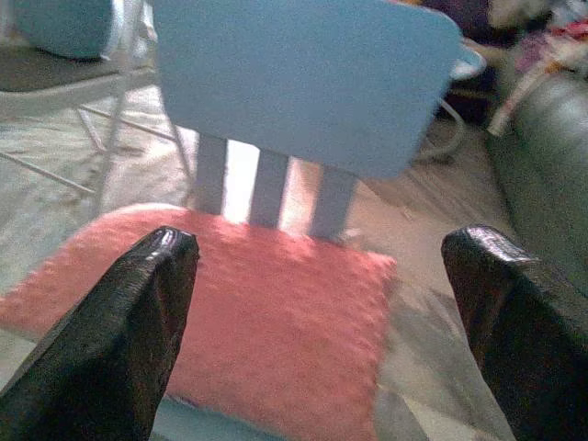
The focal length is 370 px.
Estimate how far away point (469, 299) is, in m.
0.089
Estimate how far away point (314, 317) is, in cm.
40.4
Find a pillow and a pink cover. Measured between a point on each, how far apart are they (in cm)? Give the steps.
Pillow: pixel (66, 28), depth ~ 80.1 cm
Pink cover: pixel (280, 353), depth ~ 37.3 cm
Difference across the image ~ 72.2 cm
Depth difference = 80.1 - 37.3 = 42.8 cm
Distance = sqrt(difference across the image**2 + depth difference**2) = sqrt(72.2**2 + 42.8**2) = 83.9 cm
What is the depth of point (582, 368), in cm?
5.8
